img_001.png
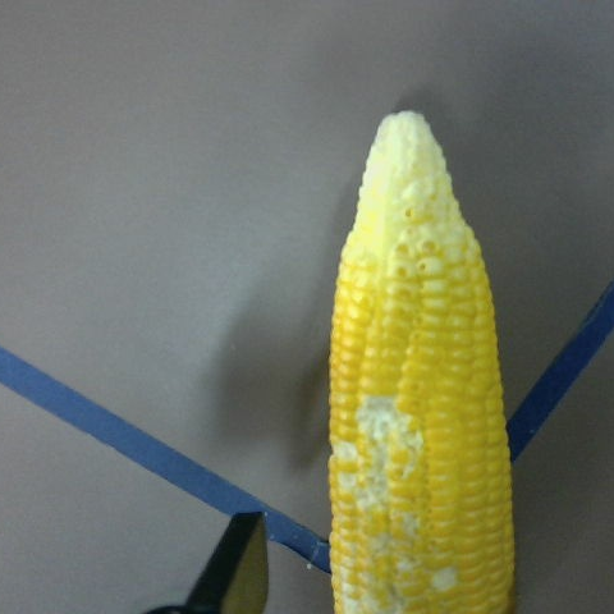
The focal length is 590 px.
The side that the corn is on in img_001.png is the right.
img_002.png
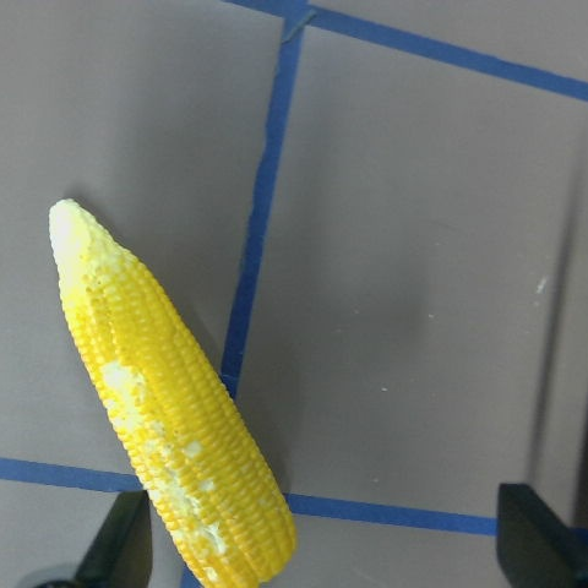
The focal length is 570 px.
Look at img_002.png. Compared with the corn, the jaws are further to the right in the image.
